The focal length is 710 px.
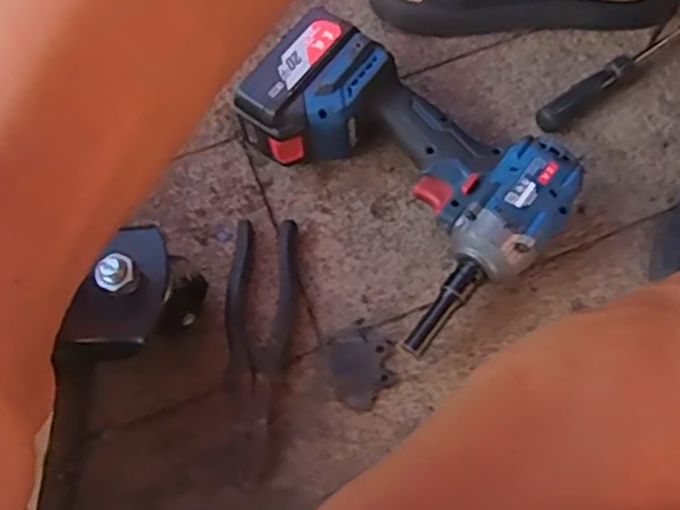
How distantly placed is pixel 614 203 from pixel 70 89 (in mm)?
475

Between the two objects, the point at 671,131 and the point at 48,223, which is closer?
the point at 48,223

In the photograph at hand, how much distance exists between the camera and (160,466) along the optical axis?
0.501 m

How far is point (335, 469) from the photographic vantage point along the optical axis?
488mm

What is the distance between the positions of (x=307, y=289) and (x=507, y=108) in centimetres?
22.9

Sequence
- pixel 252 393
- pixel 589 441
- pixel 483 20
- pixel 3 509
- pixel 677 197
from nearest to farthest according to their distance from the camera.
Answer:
1. pixel 3 509
2. pixel 589 441
3. pixel 252 393
4. pixel 677 197
5. pixel 483 20

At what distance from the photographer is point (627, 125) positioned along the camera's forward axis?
583 mm

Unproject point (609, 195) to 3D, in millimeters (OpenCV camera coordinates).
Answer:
(212, -46, 557)

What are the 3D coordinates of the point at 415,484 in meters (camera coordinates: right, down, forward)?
(0.027, 0.083, 0.256)

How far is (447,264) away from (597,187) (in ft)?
0.446

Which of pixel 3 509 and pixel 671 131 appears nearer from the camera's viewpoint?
pixel 3 509

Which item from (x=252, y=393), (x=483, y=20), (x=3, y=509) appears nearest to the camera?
(x=3, y=509)

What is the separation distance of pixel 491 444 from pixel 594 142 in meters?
0.387

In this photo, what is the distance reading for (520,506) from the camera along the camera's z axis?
9.73 inches

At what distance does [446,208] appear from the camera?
0.516 metres

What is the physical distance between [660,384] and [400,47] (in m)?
0.442

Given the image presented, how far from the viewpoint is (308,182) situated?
580 mm

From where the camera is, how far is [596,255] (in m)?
0.541

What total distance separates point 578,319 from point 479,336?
0.771ft

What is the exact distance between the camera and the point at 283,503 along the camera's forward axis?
479 mm

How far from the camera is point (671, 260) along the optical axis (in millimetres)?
516

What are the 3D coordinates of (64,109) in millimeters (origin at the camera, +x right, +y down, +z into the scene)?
(-67, -35, 171)

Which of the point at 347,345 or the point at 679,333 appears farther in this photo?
the point at 347,345
